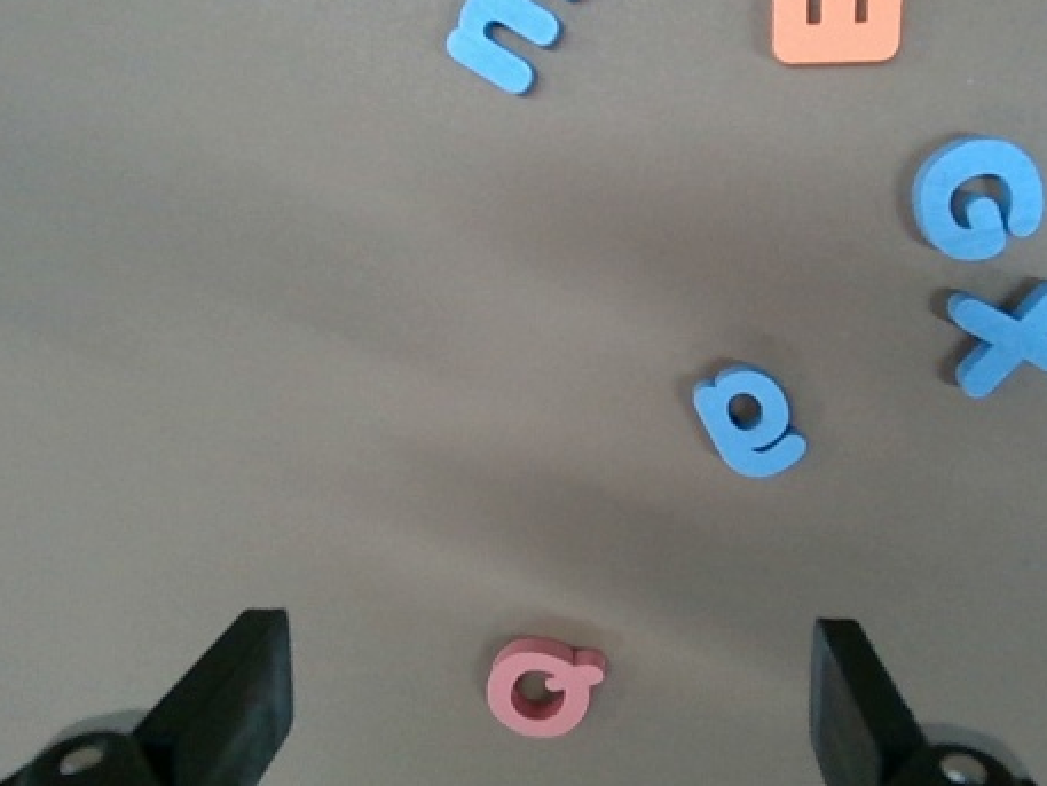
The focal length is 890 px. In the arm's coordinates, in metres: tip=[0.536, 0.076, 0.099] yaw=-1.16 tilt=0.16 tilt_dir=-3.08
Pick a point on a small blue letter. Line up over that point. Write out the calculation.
Small blue letter: at (761, 450)
Going straight down, the gripper lands at: (591, 449)
Offset right in the picture ≈ 0.049 m
Offset up in the picture ≈ 0.003 m
Picture right, in the arm's axes = (cos(yaw), sin(yaw)) = (cos(-1.16), sin(-1.16)) = (0.399, -0.917)
Picture up, in the arm's axes = (-sin(yaw), cos(yaw)) = (0.917, 0.399)
Move = offset right × picture right + offset up × picture up = 0.049 × (0.399, -0.917) + 0.003 × (0.917, 0.399) = (0.022, -0.044) m
New position = tip + move = (0.536, 0.076) + (0.022, -0.044) = (0.558, 0.032) m
Distance to move = √(0.022² + (-0.044)²) = 0.049 m
Lined up before the move (within 0.02 m)? 0.049 ≥ 0.02, so no
